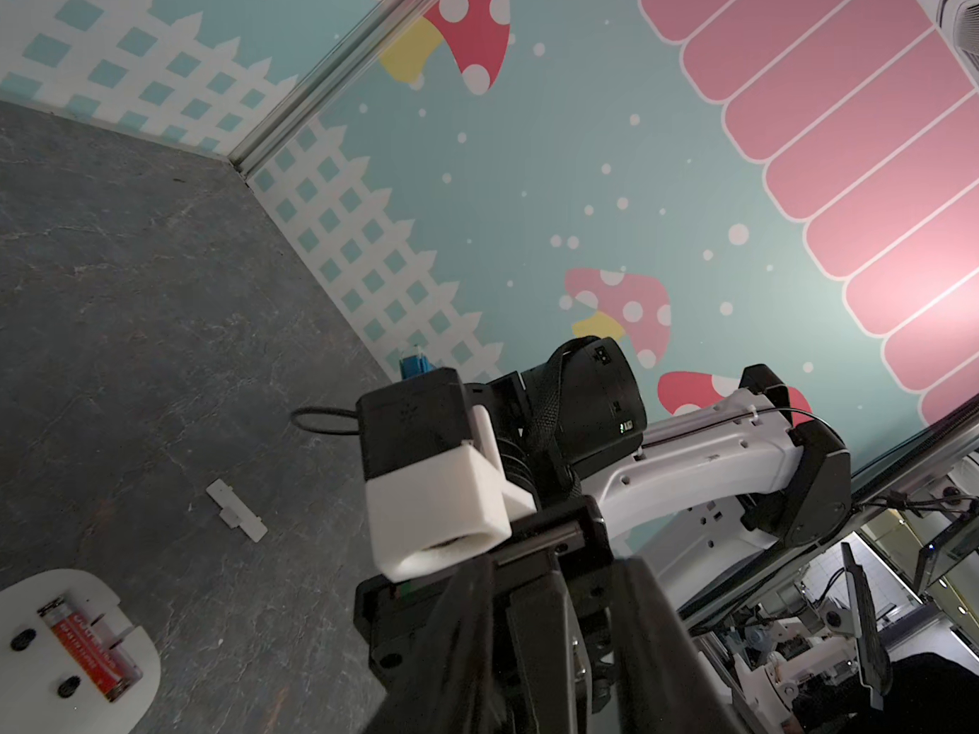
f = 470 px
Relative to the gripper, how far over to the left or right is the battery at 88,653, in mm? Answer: left: 229 mm
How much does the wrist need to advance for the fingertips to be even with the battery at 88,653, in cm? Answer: 8.0 cm
